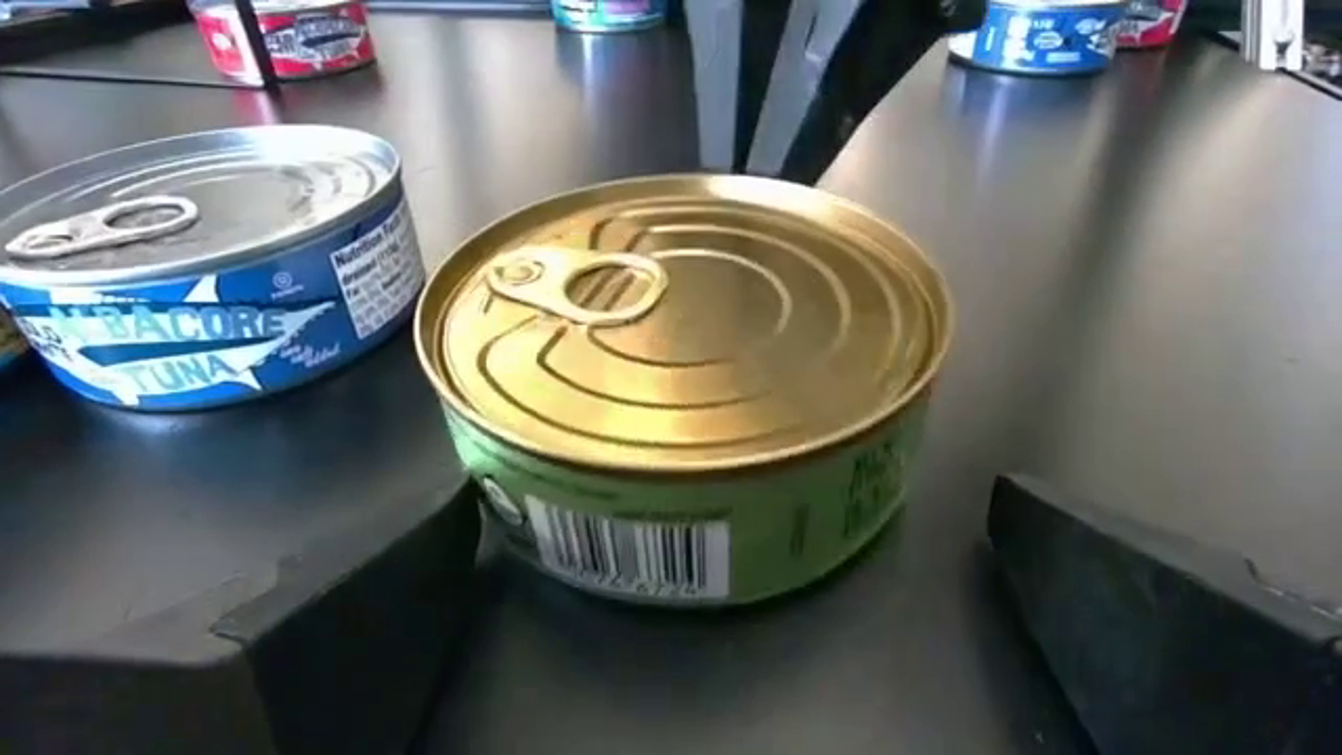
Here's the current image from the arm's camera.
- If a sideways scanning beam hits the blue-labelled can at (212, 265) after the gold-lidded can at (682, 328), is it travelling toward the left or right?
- left
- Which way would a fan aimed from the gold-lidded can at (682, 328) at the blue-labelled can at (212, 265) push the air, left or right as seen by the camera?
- left
